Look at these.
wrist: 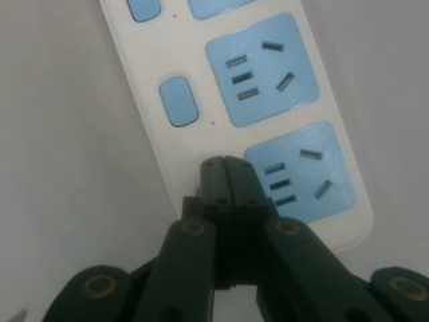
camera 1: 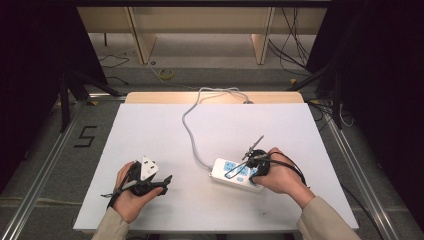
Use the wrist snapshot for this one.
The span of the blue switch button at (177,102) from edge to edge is 1 centimeter.
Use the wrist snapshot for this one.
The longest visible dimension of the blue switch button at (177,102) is 2 centimeters.
